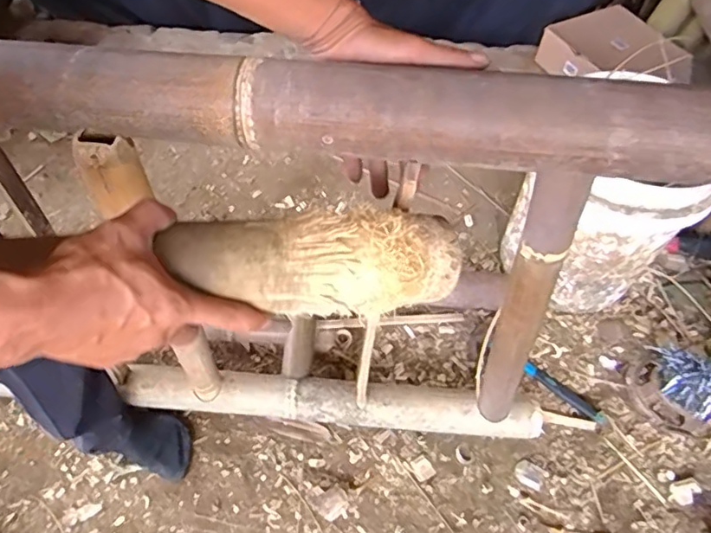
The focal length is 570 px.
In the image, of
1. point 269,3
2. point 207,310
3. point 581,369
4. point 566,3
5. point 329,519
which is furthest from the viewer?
point 566,3

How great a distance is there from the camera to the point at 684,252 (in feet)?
4.120

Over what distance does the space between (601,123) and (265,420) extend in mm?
808

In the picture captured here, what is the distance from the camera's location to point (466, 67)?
439 millimetres

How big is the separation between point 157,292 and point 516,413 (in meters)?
0.789

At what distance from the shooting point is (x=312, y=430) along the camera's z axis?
103.2cm

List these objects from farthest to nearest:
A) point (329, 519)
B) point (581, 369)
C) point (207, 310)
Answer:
point (581, 369)
point (329, 519)
point (207, 310)

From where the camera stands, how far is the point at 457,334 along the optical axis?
3.758 ft

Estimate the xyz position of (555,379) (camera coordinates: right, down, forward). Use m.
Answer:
(0.374, 0.213, 1.099)

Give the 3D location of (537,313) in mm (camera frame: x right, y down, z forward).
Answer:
(225, 59, 725)

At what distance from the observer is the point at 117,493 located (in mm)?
952

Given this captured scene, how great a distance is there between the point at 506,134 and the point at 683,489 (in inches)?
34.04

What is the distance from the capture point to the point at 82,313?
1.010 ft

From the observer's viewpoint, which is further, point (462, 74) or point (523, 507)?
point (523, 507)

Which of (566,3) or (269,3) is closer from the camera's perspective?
(269,3)

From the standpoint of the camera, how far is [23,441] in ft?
3.250

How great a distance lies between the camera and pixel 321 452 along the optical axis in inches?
39.82

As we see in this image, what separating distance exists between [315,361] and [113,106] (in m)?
0.750

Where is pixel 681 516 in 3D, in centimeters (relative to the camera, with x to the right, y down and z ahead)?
(52.4, 40.6, 96.0)

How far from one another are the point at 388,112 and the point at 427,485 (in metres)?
0.746

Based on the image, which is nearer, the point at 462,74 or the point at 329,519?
the point at 462,74

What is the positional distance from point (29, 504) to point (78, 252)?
2.782ft

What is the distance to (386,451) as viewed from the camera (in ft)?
3.315
